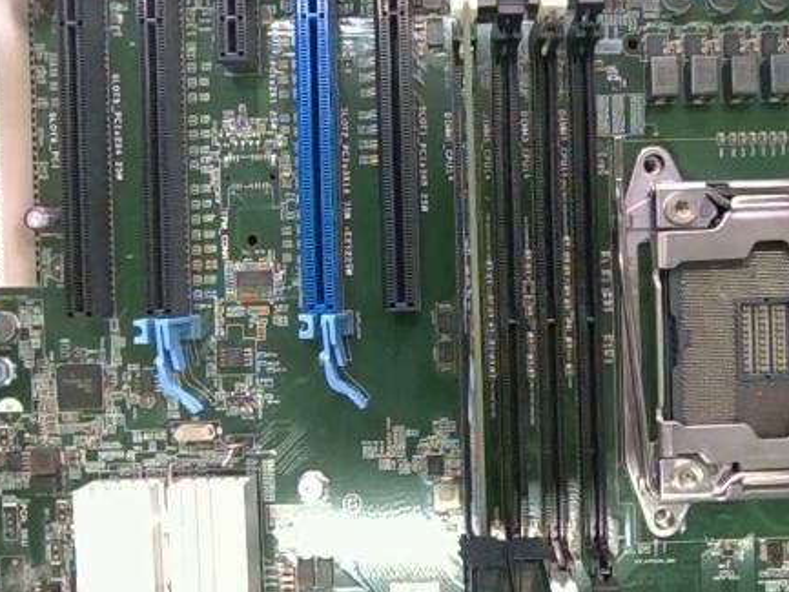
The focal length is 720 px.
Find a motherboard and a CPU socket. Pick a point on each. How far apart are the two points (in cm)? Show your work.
Motherboard: at (345, 541), depth ~ 19.1 cm
CPU socket: at (771, 330), depth ~ 18.9 cm
Offset in the image plane ~ 12.6 cm
Depth offset = 19.1 - 18.9 = 0.2 cm
Straight-line distance = sqrt(offset in the image plane**2 + depth offset**2) = sqrt(12.6**2 + 0.2**2) = 12.6 cm
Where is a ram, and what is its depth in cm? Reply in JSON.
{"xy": [474, 252], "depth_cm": 18.6}
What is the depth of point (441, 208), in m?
0.191
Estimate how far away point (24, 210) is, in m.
0.184
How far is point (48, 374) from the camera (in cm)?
19.0
